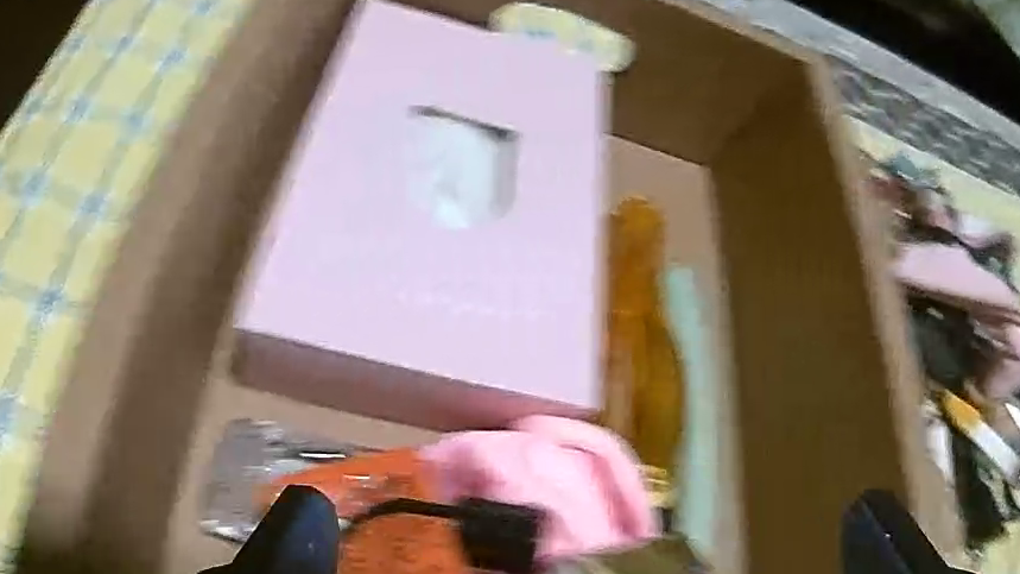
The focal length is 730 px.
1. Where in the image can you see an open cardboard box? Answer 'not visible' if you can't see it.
842,295
